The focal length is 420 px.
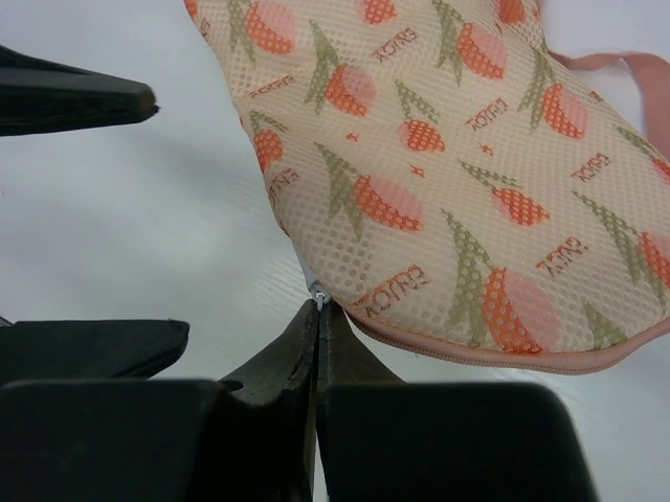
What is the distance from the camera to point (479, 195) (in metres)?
0.15

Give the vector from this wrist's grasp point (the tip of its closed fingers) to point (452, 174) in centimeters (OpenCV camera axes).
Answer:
(5.0, -5.0, 1.0)

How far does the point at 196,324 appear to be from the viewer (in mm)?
318

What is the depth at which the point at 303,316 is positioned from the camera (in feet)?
0.40

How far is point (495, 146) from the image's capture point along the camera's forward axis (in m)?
0.17

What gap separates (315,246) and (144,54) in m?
0.28

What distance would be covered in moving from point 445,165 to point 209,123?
20.5cm

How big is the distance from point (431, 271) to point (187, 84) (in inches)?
10.26

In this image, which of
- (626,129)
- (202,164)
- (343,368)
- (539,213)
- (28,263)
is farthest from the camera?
(28,263)

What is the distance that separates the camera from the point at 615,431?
24.7cm

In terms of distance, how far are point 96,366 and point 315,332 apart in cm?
5.8

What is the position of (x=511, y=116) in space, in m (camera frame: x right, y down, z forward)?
(0.077, -0.061, 0.181)

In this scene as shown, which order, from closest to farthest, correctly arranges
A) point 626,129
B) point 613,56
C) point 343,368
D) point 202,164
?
point 343,368
point 626,129
point 613,56
point 202,164

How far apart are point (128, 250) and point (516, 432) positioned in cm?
34.9

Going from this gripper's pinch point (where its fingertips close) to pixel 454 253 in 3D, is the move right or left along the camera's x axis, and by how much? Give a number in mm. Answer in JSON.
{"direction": "right", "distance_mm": 44}

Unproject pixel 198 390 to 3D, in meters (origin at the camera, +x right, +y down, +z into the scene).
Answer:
(-0.011, 0.011, 0.034)

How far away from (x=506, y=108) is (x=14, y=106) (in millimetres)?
177

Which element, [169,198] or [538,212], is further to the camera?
[169,198]

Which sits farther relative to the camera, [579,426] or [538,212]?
[579,426]

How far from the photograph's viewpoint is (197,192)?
31.0 centimetres

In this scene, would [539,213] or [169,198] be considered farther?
[169,198]

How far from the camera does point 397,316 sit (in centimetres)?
12.3

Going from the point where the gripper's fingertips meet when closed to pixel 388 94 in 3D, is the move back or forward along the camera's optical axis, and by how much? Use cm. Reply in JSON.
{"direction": "forward", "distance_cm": 3.3}

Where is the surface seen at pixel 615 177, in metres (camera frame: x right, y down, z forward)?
(0.113, -0.031, 0.166)

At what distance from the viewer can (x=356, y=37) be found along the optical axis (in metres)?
0.19

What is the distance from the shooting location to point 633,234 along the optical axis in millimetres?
154

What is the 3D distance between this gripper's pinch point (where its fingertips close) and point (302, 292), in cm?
14.5
